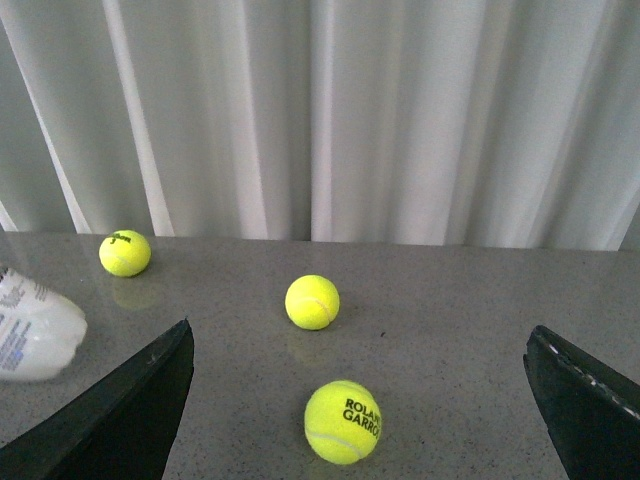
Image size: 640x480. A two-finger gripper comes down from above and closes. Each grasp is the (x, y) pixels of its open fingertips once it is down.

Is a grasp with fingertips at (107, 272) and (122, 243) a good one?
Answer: Yes

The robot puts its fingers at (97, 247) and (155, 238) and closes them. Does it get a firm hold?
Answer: No

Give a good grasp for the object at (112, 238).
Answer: [[96, 262], [153, 247]]

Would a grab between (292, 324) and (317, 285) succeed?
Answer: Yes

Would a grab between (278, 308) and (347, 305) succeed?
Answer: Yes

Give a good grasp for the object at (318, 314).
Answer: [[281, 303], [343, 305]]

